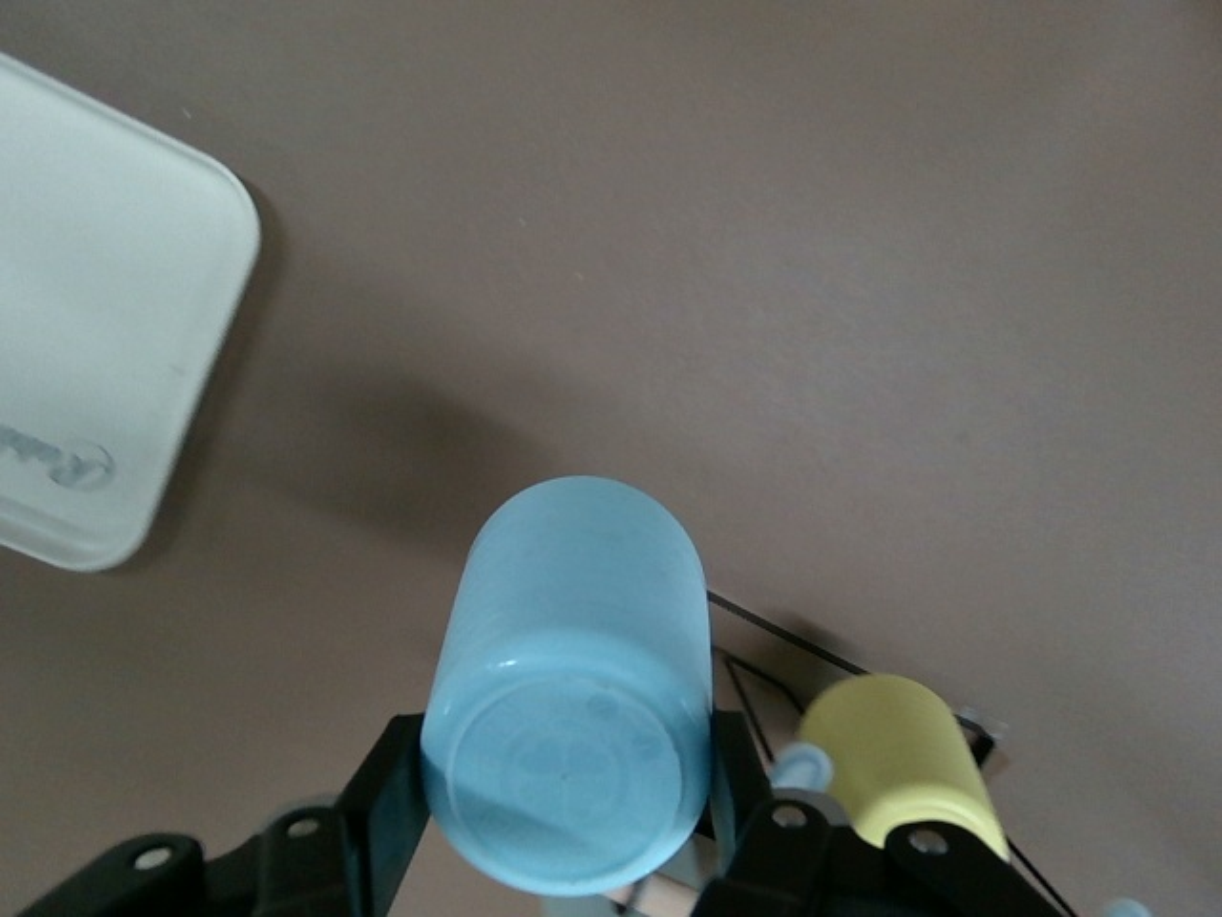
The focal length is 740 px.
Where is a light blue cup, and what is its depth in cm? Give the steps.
Location: (566, 721)
Edges: (433, 683), (710, 690)
Size in pixels = sqrt((710 - 433)^2 + (690 - 683)^2) = 277 px
Physical size ≈ 5.4 cm
Distance from the camera = focal length * physical size / size in pixels = 740 * 5.4 / 277 = 14.4 cm
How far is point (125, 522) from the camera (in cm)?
38.3
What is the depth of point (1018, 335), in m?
0.397
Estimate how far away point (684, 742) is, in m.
0.137
